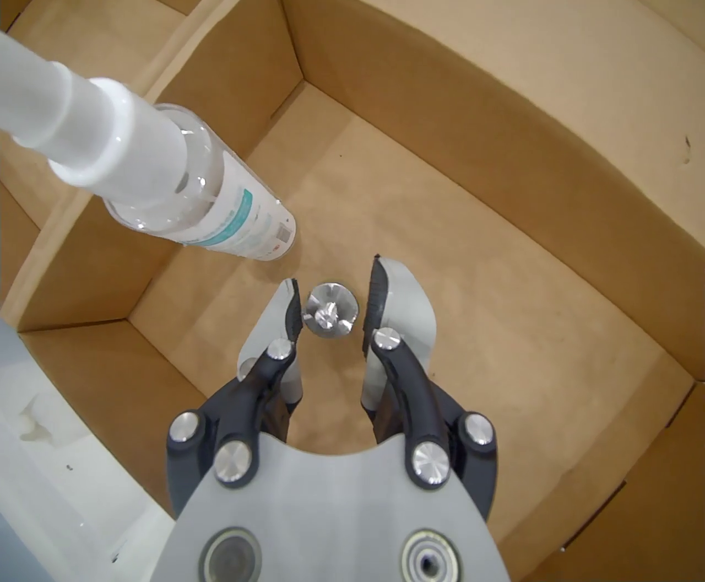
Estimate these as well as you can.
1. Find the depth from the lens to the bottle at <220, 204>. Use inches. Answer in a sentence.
By my estimate, the bottle at <220, 204> is 3.4 in from the camera.
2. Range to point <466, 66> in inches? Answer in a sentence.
The picture puts point <466, 66> at a depth of 3.7 in.
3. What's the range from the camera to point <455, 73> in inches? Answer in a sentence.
Point <455, 73> is at a depth of 3.9 in.
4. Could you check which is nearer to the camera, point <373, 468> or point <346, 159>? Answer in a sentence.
In the depth comparison of point <373, 468> and point <346, 159>, the closer one is point <373, 468>.
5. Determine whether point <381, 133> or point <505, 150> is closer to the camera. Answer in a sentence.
Comparing how far point <381, 133> and point <505, 150> are from the camera, the nearer is point <505, 150>.
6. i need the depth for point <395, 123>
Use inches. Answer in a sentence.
Point <395, 123> has a depth from the camera of 5.7 in.
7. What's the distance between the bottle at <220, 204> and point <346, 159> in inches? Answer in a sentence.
A string stretched from the bottle at <220, 204> to point <346, 159> would measure 4.0 in.
